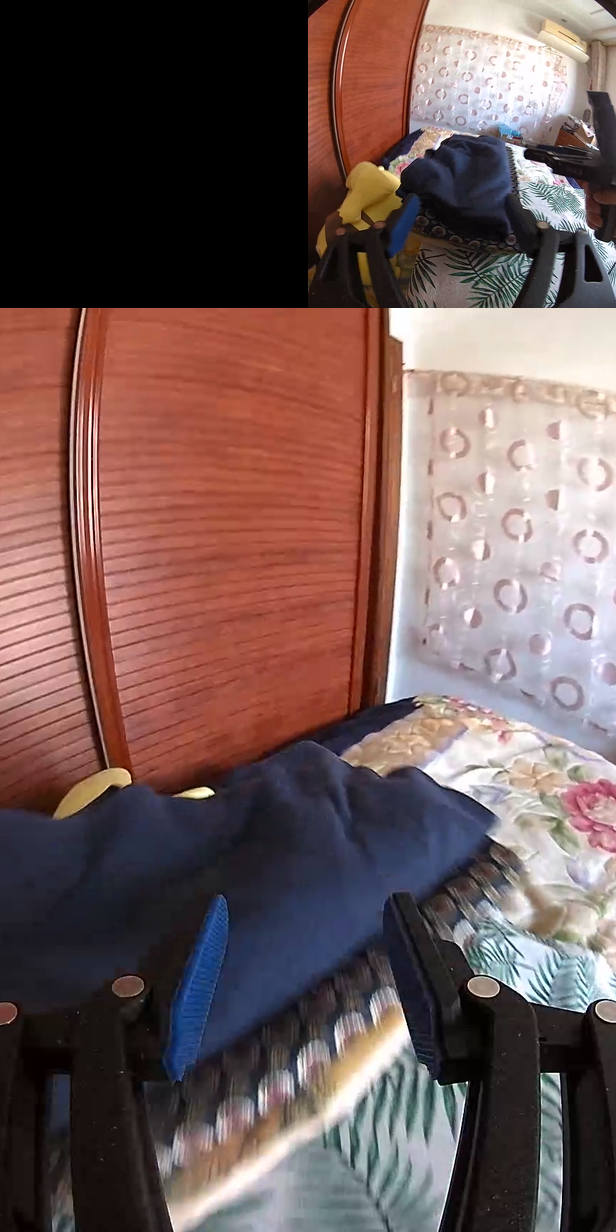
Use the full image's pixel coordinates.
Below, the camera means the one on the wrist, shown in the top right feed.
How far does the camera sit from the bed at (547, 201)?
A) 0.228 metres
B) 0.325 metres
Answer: B
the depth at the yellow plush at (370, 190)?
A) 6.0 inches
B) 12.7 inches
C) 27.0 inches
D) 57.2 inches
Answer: B
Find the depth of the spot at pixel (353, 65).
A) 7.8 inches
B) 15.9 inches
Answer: B
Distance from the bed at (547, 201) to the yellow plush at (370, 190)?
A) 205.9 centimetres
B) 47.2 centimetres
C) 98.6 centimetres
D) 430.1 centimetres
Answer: B
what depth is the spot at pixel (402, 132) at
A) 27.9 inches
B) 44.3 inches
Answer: B
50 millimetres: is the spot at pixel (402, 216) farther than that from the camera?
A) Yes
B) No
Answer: A
